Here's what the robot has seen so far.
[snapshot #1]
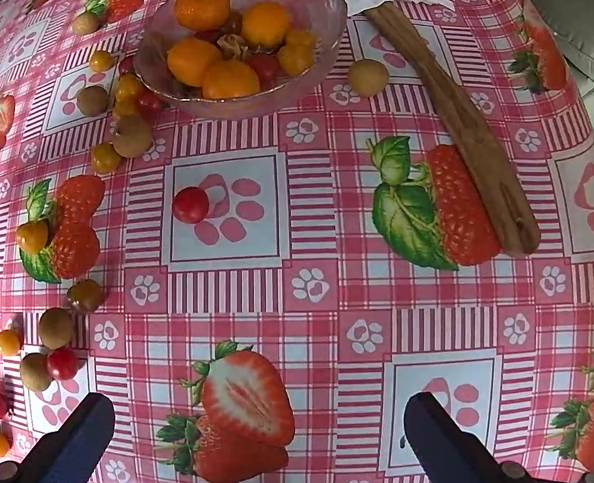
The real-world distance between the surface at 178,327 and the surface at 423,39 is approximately 266 mm.
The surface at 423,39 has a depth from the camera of 219 mm.
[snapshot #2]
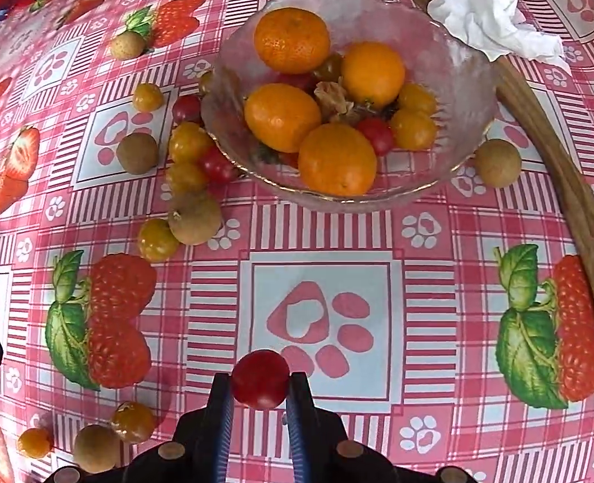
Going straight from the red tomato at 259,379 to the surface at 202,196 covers 88 mm.
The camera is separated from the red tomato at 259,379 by 103 mm.
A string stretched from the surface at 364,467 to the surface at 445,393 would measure 90 mm.
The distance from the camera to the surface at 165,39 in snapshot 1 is 192 mm.
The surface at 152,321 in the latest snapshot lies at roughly 161 mm from the camera.
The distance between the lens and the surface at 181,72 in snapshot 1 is 188 mm.
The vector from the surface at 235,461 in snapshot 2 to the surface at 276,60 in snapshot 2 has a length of 190 mm.
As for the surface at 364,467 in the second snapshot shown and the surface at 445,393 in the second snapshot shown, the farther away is the surface at 445,393 in the second snapshot shown.
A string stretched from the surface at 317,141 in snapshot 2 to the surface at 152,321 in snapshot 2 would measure 117 mm.
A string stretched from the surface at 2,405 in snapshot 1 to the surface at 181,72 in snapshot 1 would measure 272 mm.
